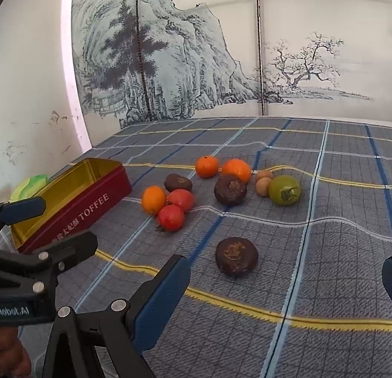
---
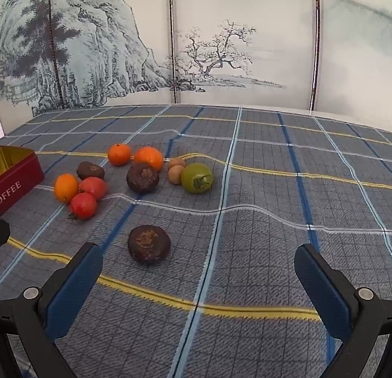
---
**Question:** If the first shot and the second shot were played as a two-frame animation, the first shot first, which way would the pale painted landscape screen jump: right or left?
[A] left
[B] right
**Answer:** [A] left

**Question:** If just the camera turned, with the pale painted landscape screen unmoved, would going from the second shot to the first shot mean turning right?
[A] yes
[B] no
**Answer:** [B] no

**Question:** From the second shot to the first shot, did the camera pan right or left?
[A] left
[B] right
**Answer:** [A] left

